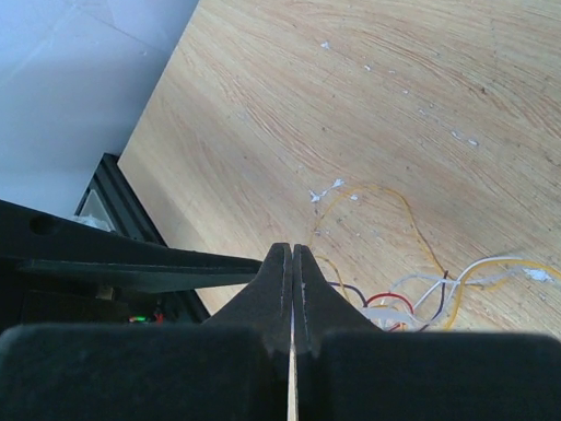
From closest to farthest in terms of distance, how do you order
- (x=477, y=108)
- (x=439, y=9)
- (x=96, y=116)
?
(x=477, y=108)
(x=439, y=9)
(x=96, y=116)

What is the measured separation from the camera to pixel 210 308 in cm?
49.4

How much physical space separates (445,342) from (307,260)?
0.300 ft

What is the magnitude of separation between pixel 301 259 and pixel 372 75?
1.027 ft

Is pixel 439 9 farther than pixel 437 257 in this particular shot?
Yes

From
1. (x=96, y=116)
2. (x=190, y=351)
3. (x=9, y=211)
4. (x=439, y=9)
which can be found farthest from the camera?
(x=96, y=116)

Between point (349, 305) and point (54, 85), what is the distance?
709 millimetres

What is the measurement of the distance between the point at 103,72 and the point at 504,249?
0.643m

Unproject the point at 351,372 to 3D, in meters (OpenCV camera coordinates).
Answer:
(0.005, 0.012, 0.031)

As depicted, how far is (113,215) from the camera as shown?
0.692 m

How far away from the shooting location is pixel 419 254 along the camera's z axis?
0.332 meters

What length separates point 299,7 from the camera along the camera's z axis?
0.481 metres

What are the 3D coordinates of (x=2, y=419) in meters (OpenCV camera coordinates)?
(-0.019, 0.015, 0.031)

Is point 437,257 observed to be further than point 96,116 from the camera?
No

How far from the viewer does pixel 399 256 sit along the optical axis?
343mm

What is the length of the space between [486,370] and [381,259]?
332 mm

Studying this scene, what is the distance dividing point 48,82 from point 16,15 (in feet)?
0.321

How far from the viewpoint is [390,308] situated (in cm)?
34.0

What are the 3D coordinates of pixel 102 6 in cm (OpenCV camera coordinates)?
(-26.1, -30.1, 63.6)

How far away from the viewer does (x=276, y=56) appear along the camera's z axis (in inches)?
19.43

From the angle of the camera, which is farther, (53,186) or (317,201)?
(53,186)

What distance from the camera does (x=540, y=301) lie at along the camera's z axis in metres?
0.268

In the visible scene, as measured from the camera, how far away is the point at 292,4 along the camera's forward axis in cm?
49.0
